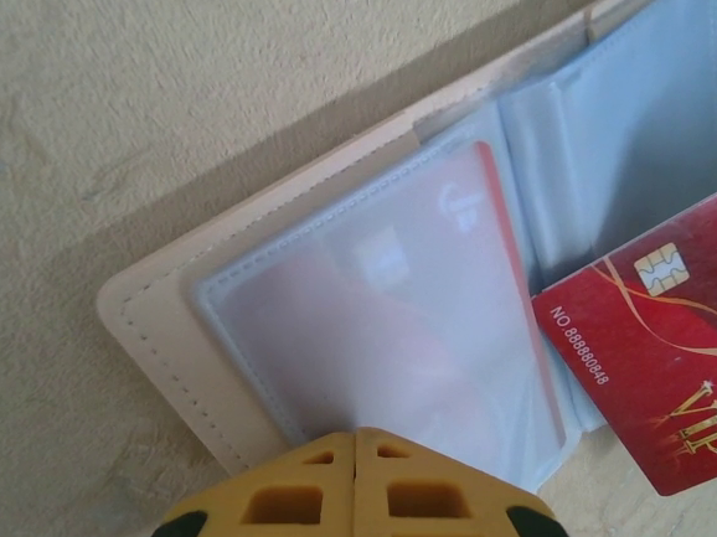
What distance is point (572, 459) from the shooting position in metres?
0.141

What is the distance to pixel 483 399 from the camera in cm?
11.0

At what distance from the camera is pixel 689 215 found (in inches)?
3.85

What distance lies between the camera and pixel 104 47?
0.225ft

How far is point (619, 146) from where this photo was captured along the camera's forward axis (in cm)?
11.1

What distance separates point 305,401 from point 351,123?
52 mm

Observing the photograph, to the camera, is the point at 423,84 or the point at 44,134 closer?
the point at 44,134

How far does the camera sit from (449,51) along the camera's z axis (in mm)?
93

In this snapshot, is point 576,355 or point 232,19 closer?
point 232,19

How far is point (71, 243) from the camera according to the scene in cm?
7.2

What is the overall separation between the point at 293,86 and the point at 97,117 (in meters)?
0.031

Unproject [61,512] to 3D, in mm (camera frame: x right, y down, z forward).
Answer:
(-51, 42, 81)

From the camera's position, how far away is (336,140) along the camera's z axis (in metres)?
0.087

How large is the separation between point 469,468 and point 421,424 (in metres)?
0.029

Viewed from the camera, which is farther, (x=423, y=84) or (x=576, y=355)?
(x=576, y=355)

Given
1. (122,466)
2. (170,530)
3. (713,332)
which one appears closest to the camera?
(170,530)

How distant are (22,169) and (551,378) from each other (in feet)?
0.385

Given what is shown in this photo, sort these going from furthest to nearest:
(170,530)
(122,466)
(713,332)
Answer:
1. (713,332)
2. (122,466)
3. (170,530)

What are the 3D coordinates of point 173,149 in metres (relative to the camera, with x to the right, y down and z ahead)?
(-0.029, -0.019, 0.076)

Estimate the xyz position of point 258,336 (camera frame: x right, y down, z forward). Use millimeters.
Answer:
(-17, 12, 84)

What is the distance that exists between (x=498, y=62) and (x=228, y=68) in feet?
0.174

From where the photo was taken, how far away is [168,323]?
0.079 m
